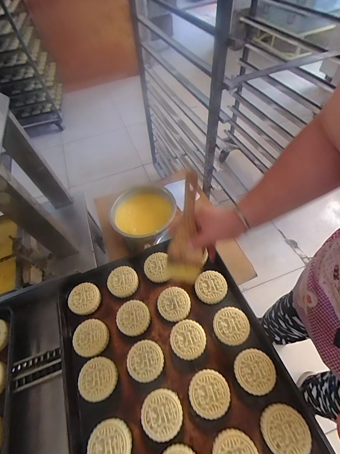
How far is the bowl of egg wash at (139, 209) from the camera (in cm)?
80.5
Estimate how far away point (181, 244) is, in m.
0.444
